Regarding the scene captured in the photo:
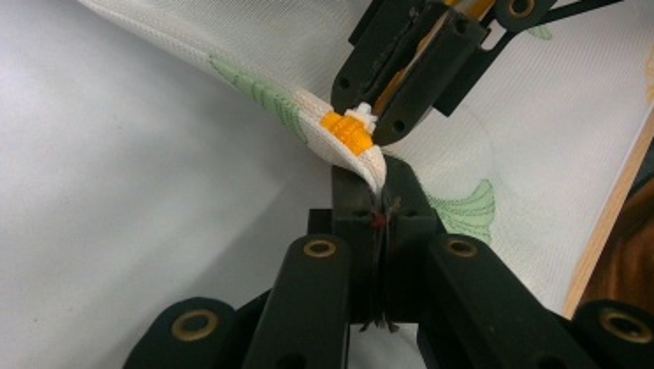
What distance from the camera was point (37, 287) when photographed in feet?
0.32

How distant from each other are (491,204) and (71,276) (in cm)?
13.0

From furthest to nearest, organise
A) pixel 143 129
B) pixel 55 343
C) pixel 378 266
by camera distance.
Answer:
1. pixel 143 129
2. pixel 55 343
3. pixel 378 266

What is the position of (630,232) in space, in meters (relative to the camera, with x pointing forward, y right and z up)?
(0.201, 0.162, -0.026)

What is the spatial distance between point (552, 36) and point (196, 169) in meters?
0.16

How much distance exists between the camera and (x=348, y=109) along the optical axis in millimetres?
97

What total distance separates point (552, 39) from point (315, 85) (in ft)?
0.38

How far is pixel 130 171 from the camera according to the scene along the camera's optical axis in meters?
0.11

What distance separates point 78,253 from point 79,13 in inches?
3.15

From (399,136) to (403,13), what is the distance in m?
0.03

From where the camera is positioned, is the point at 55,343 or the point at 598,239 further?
the point at 598,239

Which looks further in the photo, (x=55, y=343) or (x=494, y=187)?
(x=494, y=187)

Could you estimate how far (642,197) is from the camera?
227mm

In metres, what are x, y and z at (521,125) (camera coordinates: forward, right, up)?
(0.147, 0.076, 0.023)

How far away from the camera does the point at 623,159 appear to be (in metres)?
0.15

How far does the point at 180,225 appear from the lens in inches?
4.37

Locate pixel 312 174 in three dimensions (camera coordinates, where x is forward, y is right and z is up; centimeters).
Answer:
(12.4, -0.5, 0.3)

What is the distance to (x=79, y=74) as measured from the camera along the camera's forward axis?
119mm

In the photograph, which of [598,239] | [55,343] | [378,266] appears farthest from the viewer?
[598,239]

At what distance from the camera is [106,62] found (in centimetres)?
12.1

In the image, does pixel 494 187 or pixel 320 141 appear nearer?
pixel 320 141

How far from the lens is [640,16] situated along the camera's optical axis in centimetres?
18.3

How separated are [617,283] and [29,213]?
247 mm
